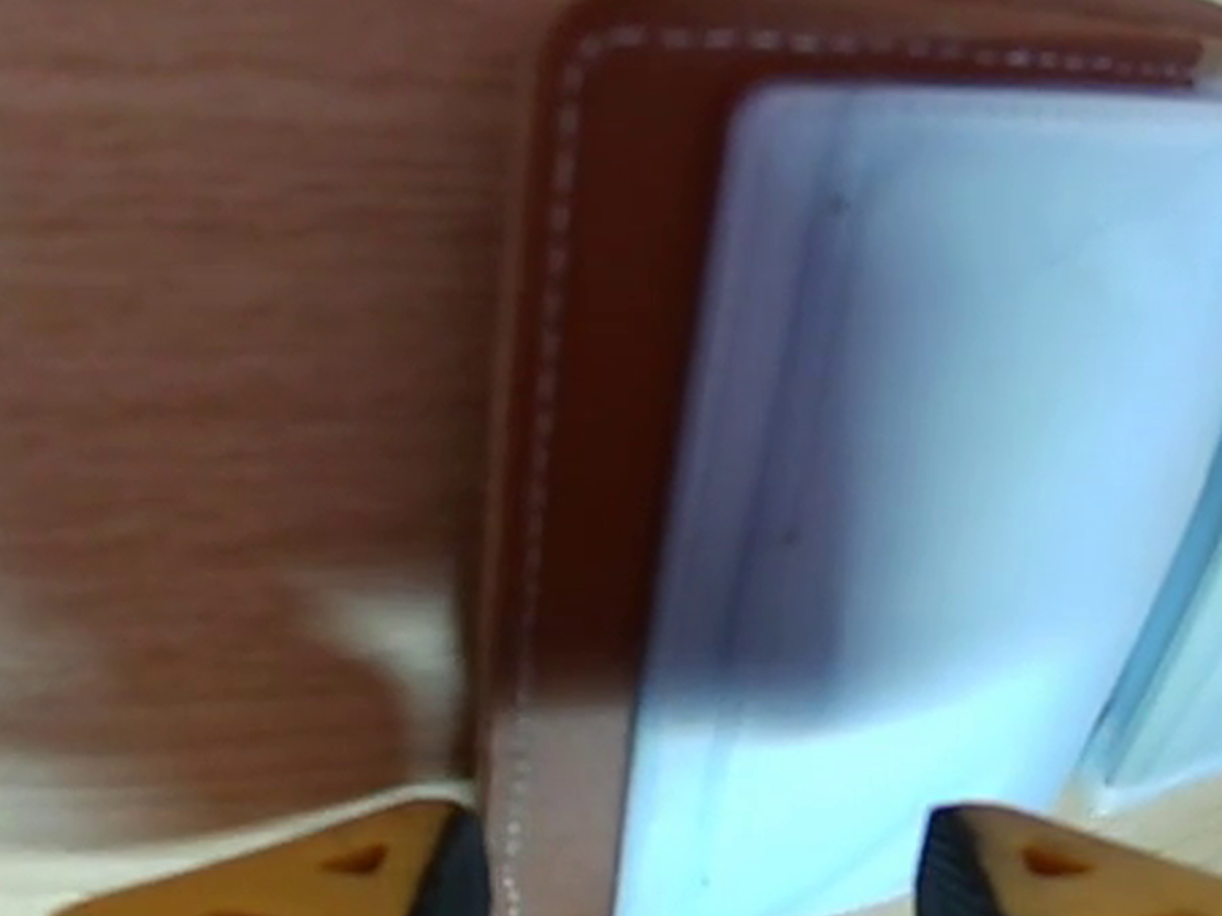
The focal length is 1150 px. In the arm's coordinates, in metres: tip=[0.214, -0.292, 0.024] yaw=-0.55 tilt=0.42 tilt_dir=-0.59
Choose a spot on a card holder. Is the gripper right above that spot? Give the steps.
Card holder: at (578, 340)
Going straight down, the gripper lands at: (678, 800)
Error right in the picture ≈ -0.006 m
Error up in the picture ≈ 0.048 m
Picture right, in the arm's axes = (cos(yaw), sin(yaw)) = (cos(-0.55), sin(-0.55)) = (0.853, -0.523)
Picture up, in the arm's axes = (-sin(yaw), cos(yaw)) = (0.523, 0.853)
Move = error right × picture right + error up × picture up = -0.006 × (0.853, -0.523) + 0.048 × (0.523, 0.853) = (0.020, 0.044) m
Target = tip + move = (0.214, -0.292) + (0.020, 0.044) = (0.234, -0.248) m
Length of the move = √(0.020² + 0.044²) = 0.048 m
Lined up (within 0.02 m)? 0.048 ≥ 0.02, so no
